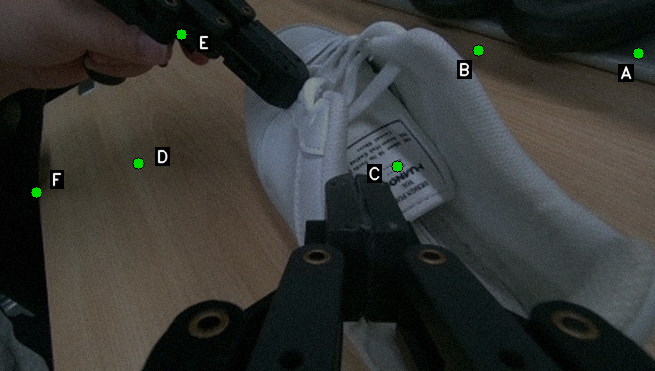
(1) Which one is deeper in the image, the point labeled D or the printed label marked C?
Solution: The point labeled D.
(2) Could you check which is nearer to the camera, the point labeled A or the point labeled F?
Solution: The point labeled A.
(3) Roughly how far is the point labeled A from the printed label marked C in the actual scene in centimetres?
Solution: 19.7cm.
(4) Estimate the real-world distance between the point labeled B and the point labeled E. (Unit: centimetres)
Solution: 22.2cm.
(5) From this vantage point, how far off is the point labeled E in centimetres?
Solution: 15.5cm.
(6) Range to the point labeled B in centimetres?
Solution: 26.7cm.
